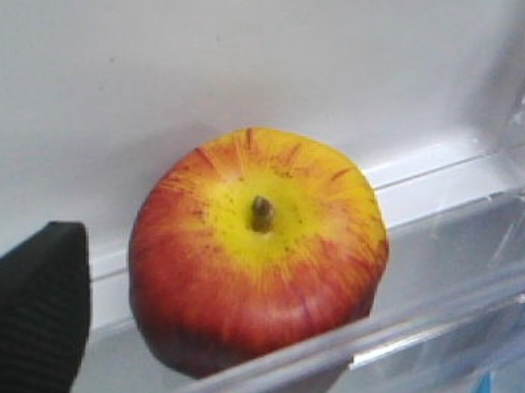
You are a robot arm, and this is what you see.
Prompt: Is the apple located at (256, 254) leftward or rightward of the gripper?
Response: Left

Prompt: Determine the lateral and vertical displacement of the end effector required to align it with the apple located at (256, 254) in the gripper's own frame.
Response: Left by 1.8 cm, down by 2.7 cm

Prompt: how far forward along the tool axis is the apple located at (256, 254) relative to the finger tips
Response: ~4.7 cm

